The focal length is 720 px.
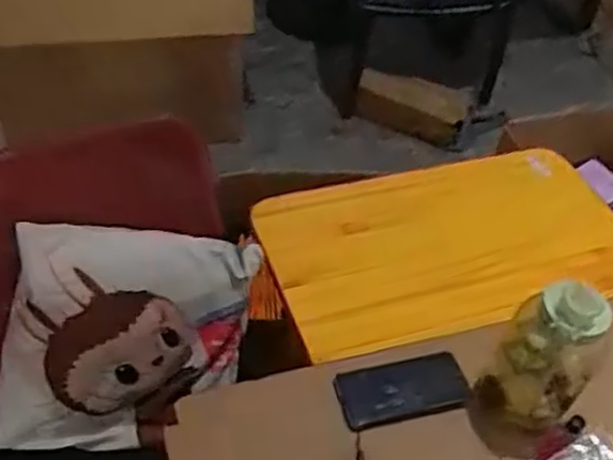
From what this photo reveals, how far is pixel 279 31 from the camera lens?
2457 mm

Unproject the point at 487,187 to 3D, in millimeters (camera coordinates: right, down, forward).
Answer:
(307, -72, 1227)

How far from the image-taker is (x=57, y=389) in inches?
39.84

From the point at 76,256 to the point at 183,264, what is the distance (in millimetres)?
154

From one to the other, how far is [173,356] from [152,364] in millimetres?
33

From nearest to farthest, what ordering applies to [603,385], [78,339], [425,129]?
[78,339]
[603,385]
[425,129]

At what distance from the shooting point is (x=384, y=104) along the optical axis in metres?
2.422

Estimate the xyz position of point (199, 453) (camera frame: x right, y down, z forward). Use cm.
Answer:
(-13.1, 27.3, 88.1)

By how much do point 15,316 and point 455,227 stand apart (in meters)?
0.659

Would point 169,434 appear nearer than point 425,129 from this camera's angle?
Yes

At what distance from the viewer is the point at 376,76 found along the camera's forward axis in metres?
2.397

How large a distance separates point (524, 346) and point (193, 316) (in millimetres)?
465

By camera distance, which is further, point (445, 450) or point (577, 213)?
point (577, 213)

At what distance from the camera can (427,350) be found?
97.4cm

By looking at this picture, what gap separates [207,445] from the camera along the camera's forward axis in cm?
88.3

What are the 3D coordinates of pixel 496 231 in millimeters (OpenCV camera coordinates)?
(303, 3, 1149)

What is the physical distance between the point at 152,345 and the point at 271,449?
0.258 metres

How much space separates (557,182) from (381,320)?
0.451m

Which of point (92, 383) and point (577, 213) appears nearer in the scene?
point (92, 383)

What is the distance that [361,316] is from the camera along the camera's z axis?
1031mm

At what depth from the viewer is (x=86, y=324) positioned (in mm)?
970

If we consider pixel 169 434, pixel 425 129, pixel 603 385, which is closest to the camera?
pixel 169 434

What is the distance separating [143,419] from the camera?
109.4 centimetres
